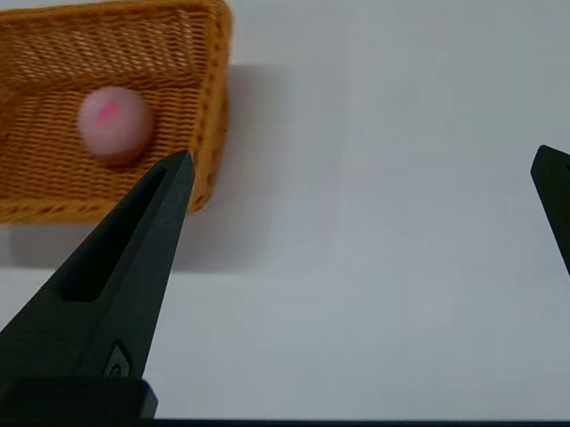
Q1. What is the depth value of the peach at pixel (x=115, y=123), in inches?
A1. 14.4 inches

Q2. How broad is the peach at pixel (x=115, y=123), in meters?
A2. 0.063 meters

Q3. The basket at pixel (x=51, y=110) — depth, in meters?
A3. 0.444 meters

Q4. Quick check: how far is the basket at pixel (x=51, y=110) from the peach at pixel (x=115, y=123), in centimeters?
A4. 13.0 centimeters

